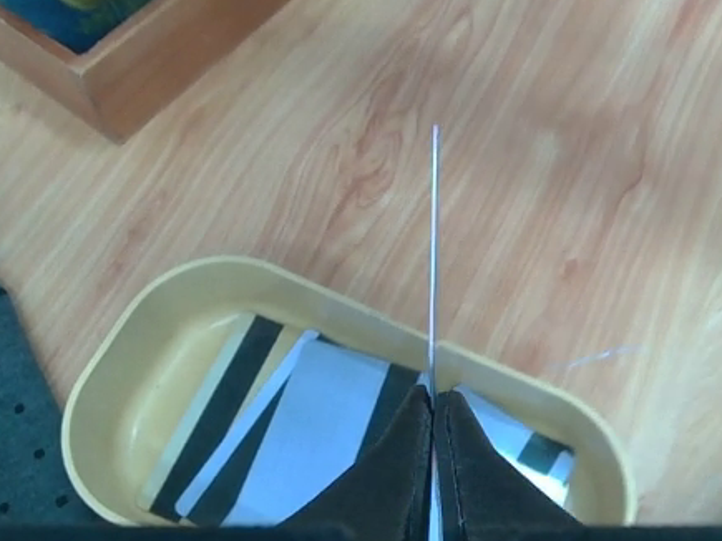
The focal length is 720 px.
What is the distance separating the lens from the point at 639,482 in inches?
10.43

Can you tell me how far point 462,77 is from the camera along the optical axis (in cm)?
36.3

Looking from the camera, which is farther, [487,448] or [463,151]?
[463,151]

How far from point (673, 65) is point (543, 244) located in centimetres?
13.1

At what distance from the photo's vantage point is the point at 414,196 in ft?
1.088

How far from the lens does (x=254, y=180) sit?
0.342 metres

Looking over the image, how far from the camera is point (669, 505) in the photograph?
0.260 metres

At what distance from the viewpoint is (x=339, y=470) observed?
0.873 feet

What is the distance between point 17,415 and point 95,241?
0.274 feet

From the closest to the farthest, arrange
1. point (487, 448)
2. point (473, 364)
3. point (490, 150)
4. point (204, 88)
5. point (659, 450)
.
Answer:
point (487, 448) → point (473, 364) → point (659, 450) → point (490, 150) → point (204, 88)

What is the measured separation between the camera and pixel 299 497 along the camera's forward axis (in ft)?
0.862

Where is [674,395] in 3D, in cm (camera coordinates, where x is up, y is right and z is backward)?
(-5.1, 12.9, -28.0)

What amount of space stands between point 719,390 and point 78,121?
0.317 metres

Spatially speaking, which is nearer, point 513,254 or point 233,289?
point 233,289

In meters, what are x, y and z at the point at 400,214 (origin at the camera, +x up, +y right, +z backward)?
(0.025, 0.019, -0.328)

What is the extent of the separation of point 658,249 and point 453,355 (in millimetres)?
123

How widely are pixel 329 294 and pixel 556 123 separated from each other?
0.516 ft

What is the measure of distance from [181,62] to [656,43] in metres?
0.239

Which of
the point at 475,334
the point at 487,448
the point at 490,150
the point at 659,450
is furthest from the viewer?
the point at 490,150

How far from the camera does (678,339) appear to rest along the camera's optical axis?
11.44 inches

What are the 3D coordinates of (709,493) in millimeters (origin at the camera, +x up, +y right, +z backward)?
(-87, 136, -261)

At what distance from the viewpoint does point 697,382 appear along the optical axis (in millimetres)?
282

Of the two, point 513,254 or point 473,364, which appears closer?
point 473,364
